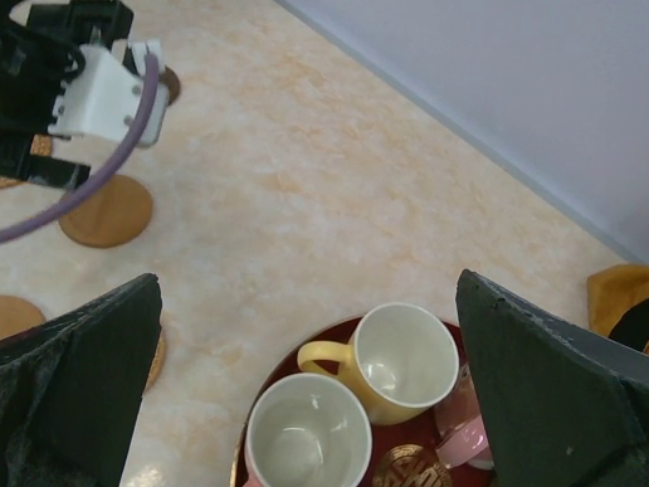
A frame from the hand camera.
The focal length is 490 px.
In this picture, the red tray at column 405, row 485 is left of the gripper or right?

right

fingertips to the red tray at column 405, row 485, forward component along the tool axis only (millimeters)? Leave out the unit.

12

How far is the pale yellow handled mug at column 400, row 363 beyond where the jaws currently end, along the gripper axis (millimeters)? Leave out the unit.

101

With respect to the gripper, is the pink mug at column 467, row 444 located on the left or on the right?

right

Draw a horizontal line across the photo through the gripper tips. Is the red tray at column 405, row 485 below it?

yep

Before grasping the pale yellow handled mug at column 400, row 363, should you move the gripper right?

yep

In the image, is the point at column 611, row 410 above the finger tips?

nope

